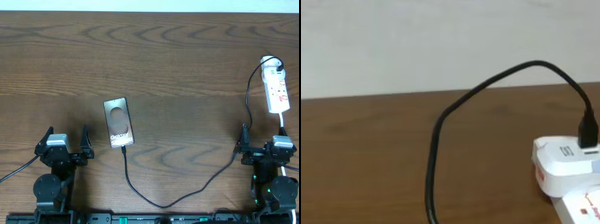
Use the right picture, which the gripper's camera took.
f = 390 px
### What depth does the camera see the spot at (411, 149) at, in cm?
approx. 47.5 centimeters

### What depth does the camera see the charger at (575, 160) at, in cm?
approx. 33.4 centimeters

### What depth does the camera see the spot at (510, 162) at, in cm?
approx. 43.6 centimeters

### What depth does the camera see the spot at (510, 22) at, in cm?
approx. 59.3 centimeters

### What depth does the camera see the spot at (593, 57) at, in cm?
approx. 62.4 centimeters

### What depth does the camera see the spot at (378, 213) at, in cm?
approx. 37.3 centimeters

